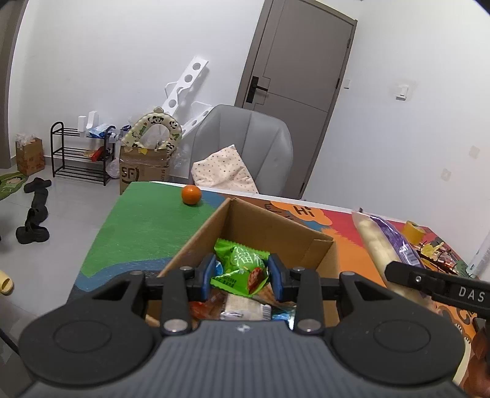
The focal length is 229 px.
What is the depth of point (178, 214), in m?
0.42
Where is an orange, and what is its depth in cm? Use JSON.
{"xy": [192, 195], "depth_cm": 45.2}
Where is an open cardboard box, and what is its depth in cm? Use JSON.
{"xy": [270, 233], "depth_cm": 30.4}
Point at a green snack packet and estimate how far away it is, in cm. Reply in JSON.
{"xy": [245, 269], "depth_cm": 13.9}
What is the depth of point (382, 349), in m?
0.04
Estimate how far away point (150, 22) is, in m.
1.29
